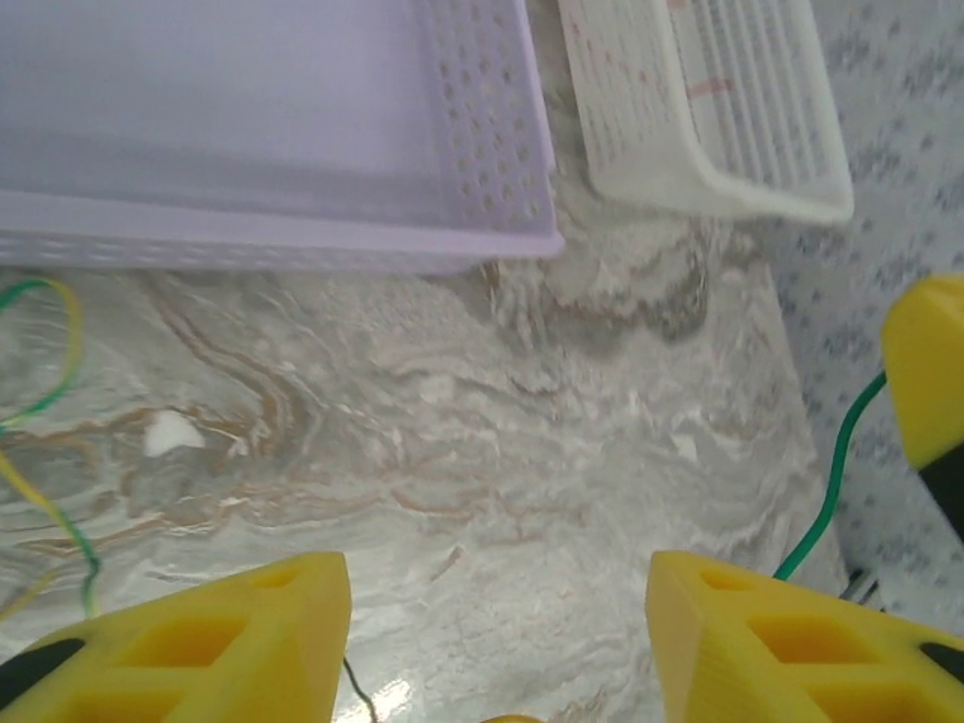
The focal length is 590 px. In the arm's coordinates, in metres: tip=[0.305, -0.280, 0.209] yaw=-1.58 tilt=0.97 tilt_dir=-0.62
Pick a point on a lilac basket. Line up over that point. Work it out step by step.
Lilac basket: at (183, 134)
Where the gripper would land: (193, 557)
Gap right in the image: about -0.032 m
Gap up in the image: about 0.178 m
Image right, in the arm's axes = (cos(yaw), sin(yaw)) = (cos(-1.58), sin(-1.58)) = (-0.009, -1.000)
Image up, in the arm's axes = (-sin(yaw), cos(yaw)) = (1.000, -0.009)
Move = gap right * image right + gap up * image up = -0.032 * (-0.009, -1.000) + 0.178 * (1.000, -0.009) = (0.178, 0.030) m
Goal = tip + move = (0.305, -0.280) + (0.178, 0.030) = (0.483, -0.250) m
Distance to move = sqrt(0.178^2 + 0.030^2) = 0.181 m
Lined up already (within 0.02 m)? 0.181 >= 0.02, so no
